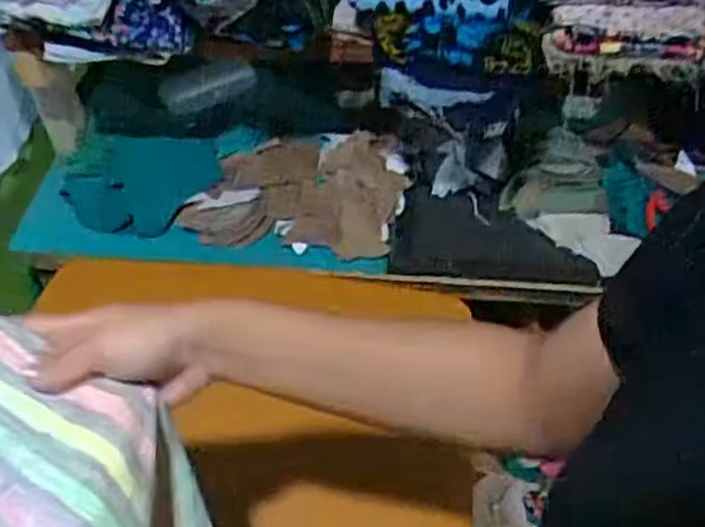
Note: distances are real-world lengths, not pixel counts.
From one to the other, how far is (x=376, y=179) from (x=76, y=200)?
421 millimetres

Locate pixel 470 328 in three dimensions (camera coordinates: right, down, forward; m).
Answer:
(0.071, 0.039, 0.464)

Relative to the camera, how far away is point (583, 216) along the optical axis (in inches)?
40.09

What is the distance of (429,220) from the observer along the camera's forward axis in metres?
1.05

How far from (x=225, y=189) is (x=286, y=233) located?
11.5 cm

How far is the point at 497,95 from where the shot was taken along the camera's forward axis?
32.82 inches

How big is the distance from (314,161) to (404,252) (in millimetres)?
209

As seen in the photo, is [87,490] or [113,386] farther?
[113,386]

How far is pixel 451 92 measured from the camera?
0.82 m

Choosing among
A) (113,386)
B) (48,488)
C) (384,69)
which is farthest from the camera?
(384,69)

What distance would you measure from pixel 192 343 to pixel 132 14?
535 millimetres

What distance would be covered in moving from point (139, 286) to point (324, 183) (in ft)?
1.01

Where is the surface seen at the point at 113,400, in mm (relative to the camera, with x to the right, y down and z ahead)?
(-131, 75, 422)

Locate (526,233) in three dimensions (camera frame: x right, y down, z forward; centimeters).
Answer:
(23.3, -4.1, 102.9)

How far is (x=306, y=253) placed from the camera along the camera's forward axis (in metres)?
1.01

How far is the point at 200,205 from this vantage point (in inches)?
41.00

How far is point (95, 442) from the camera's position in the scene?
1.333ft

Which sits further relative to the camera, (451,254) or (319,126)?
(319,126)

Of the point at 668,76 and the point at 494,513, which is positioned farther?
the point at 668,76

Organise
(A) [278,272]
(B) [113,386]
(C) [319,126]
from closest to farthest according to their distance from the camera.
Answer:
(B) [113,386] < (A) [278,272] < (C) [319,126]

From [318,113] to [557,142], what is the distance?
0.42m

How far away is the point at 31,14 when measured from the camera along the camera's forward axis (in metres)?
0.84

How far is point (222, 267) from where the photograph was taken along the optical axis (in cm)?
94.9
